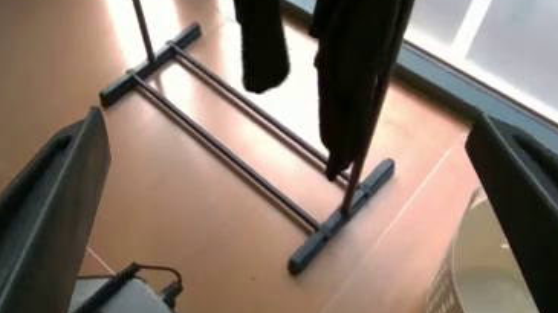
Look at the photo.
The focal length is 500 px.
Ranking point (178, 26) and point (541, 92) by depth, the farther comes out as point (178, 26).
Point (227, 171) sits 4.3 feet from the camera.
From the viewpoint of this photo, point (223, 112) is 4.6 feet away.
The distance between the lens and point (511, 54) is 4.4 feet.
